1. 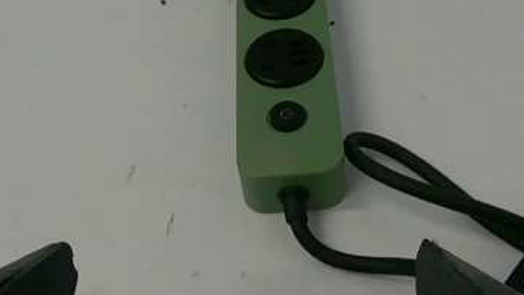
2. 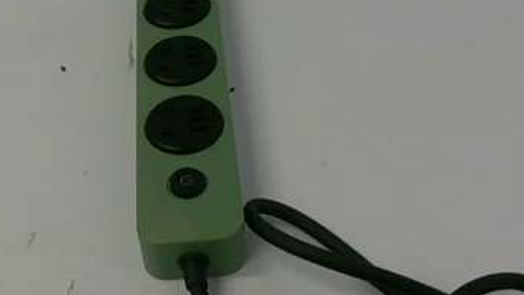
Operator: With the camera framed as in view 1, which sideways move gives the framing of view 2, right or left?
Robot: Right.
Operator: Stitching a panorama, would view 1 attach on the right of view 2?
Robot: No.
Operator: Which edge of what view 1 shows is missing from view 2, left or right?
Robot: Left.
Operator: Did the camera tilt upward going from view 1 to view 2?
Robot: Yes.
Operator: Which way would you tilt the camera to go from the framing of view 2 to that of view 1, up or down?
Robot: Down.
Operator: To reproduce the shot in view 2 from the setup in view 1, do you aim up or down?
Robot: Up.
